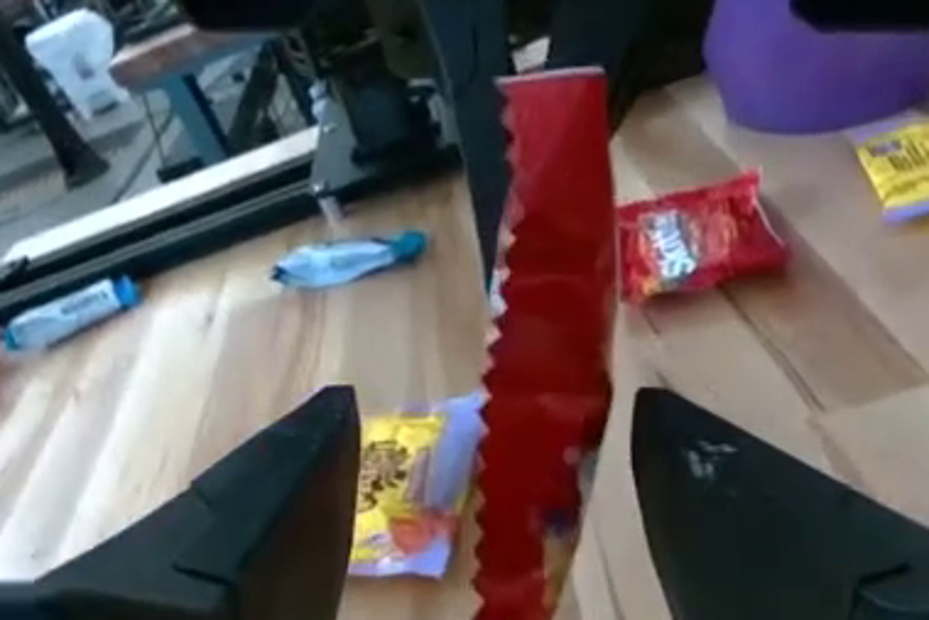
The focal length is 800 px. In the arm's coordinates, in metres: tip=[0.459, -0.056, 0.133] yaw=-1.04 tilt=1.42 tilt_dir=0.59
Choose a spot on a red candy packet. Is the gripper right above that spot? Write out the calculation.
Red candy packet: pixel (697, 234)
Going straight down, the gripper lands: below the picture
Error right in the picture ≈ 0.070 m
Error up in the picture ≈ 0.235 m
Picture right, in the arm's axes = (cos(yaw), sin(yaw)) = (cos(-1.04), sin(-1.04)) = (0.506, -0.862)
Picture up, in the arm's axes = (-sin(yaw), cos(yaw)) = (0.862, 0.506)
Move = error right × picture right + error up × picture up = 0.070 × (0.506, -0.862) + 0.235 × (0.862, 0.506) = (0.238, 0.059) m
Target = tip + move = (0.459, -0.056) + (0.238, 0.059) = (0.697, 0.003) m
Length of the move = √(0.238² + 0.059²) = 0.245 m
Lined up (within 0.02 m)? 0.245 ≥ 0.02, so no
